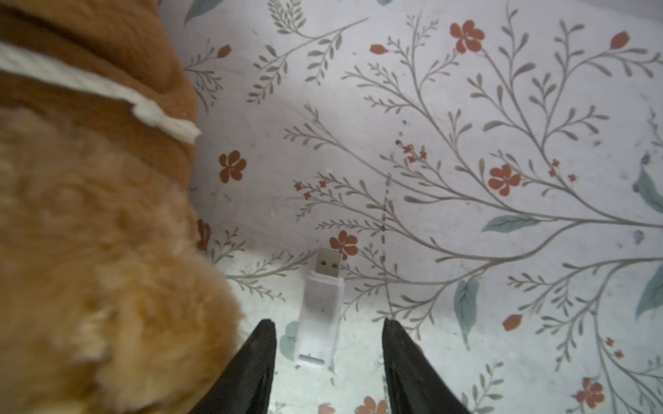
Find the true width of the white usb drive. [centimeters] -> 2.1
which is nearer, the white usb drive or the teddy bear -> teddy bear
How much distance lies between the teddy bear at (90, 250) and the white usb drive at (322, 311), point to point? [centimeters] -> 9.7
